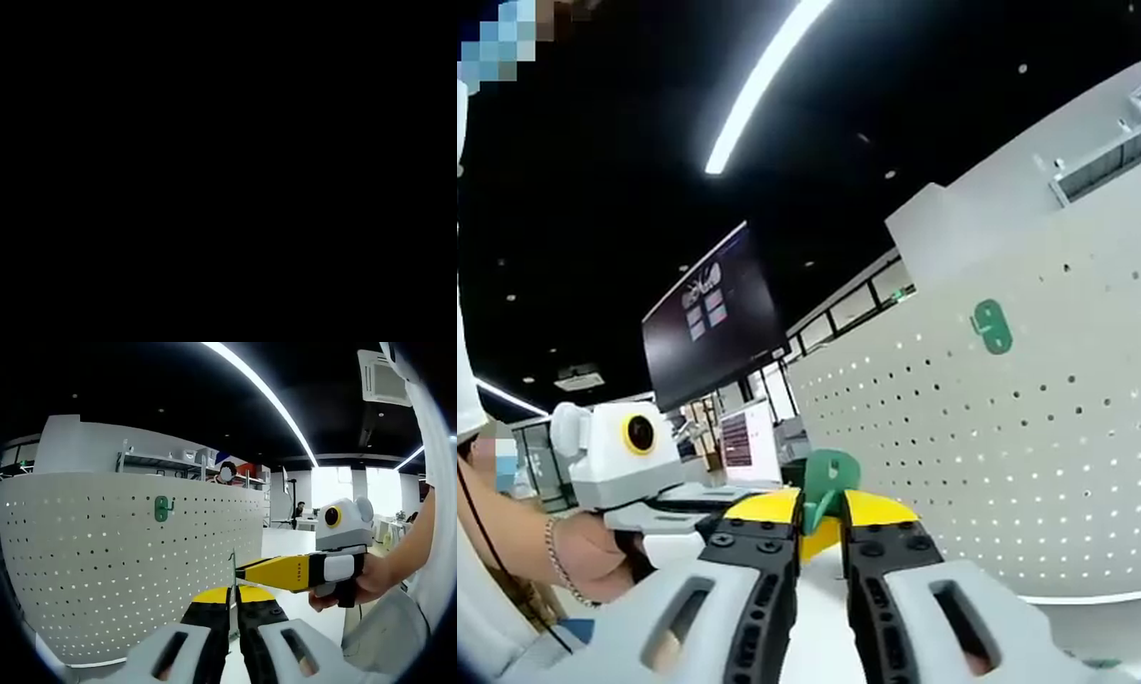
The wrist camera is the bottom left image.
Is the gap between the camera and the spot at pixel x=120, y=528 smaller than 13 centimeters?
no

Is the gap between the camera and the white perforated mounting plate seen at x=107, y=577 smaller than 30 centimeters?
yes

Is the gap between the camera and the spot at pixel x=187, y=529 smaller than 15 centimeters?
no

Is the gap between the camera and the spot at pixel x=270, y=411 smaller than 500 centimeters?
yes

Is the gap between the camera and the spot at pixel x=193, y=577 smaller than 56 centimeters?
yes

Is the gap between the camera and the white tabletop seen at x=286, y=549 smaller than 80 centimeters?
no

